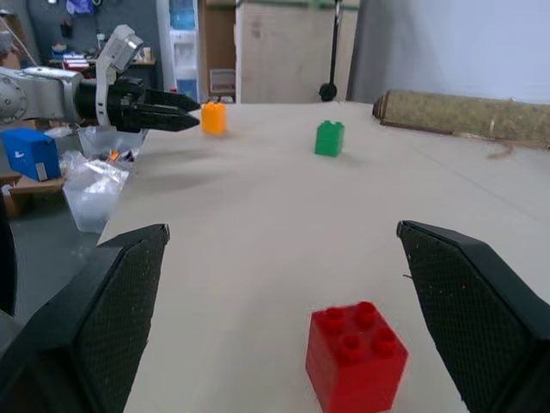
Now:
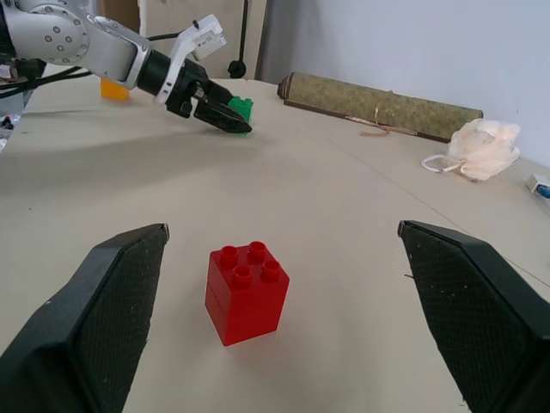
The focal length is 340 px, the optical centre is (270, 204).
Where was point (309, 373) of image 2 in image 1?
out of view
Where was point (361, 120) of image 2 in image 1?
[472, 135]
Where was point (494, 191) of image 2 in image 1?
out of view
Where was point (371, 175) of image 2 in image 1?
[494, 203]
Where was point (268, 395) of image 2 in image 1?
out of view
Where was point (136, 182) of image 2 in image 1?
[231, 220]
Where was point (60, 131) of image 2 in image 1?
[165, 169]
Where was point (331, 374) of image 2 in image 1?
out of view
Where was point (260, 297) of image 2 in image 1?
[373, 374]
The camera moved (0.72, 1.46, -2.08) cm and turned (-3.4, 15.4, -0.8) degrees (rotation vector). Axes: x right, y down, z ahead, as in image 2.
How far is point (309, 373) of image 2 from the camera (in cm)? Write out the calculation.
Match in image 1: out of view, so can't triangulate
Depth by eye ≈ 16.2 cm
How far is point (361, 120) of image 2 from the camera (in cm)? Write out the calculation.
Match in image 1: (472, 135)
Lens distortion: small
With the camera's turn undone = (472, 135) rotated by (3.4, -15.4, 0.8) degrees = (366, 124)
Disparity in x = 366 − 361 = 5 px, too small to triangulate
Depth by eye ≈ 65.4 cm
